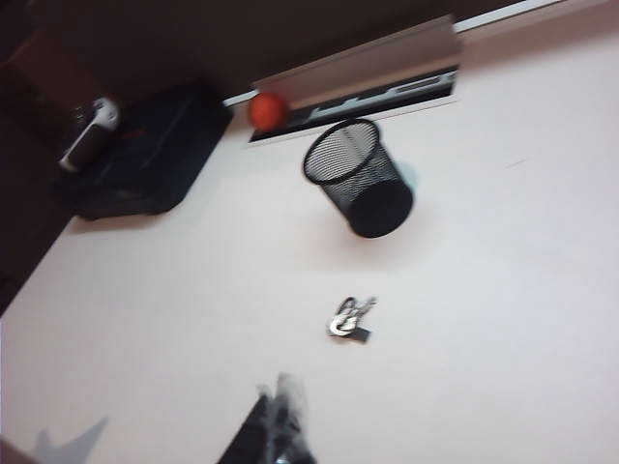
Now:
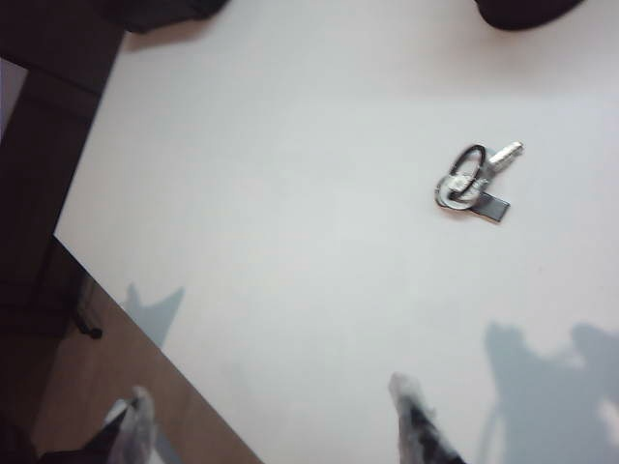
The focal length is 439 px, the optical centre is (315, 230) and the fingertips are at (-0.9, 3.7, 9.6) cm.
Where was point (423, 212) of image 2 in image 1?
[318, 340]
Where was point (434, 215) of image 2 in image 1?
[325, 341]
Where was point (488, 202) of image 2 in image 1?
[359, 331]
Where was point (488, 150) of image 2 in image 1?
[357, 301]
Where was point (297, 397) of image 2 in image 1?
out of view
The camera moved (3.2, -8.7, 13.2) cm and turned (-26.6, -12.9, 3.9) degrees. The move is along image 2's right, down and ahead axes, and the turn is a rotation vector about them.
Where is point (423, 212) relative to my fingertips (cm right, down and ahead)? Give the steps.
In image 1: (318, 340)
Lens distortion: small
Corrected for the turn = (318, 340) rotated by (26.6, 12.9, -3.9) degrees = (421, 128)
Shift in y = 128 − 212 = -84 px
Pixels from centre = 128 − 230 = -102 px
Depth = (focal length × move down − pixels from centre × move ahead) ÷ shift = (439 × (-8.7) − (-102) × 13.2) ÷ (-84) = (-3819.3 − (-1346.4)) ÷ (-84) = -2472.9 ÷ (-84) = 29.4 cm
Right of the camera = (x − centre x) × depth ÷ focal length = (423 − 315) × 29.4 ÷ 439 = 7.2 cm
Down from the camera = (y − centre y) × depth ÷ focal length = (212 − 230) × 29.4 ÷ 439 = -1.2 cm
From the fingertips = (right, down, depth) − fingertips = (7.2, -1.2, 29.4) − (-0.9, 3.7, 9.6) = (8.1, -4.9, 19.8) cm
Between the fingers? no
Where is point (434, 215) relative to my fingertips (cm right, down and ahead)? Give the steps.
In image 1: (325, 341)
Lens distortion: small
Corrected for the turn = (325, 341) rotated by (26.6, 12.9, -3.9) degrees = (428, 128)
Shift in y = 128 − 215 = -87 px
Pixels from centre = 128 − 230 = -102 px
Depth = (focal length × move down − pixels from centre × move ahead) ÷ shift = (439 × (-8.7) − (-102) × 13.2) ÷ (-87) = (-3819.3 − (-1346.4)) ÷ (-87) = -2472.9 ÷ (-87) = 28.4 cm
Right of the camera = (x − centre x) × depth ÷ focal length = (434 − 315) × 28.4 ÷ 439 = 7.7 cm
Down from the camera = (y − centre y) × depth ÷ focal length = (215 − 230) × 28.4 ÷ 439 = -1.0 cm
From the fingertips = (right, down, depth) − fingertips = (7.7, -1.0, 28.4) − (-0.9, 3.7, 9.6) = (8.6, -4.7, 18.8) cm
Between the fingers? no
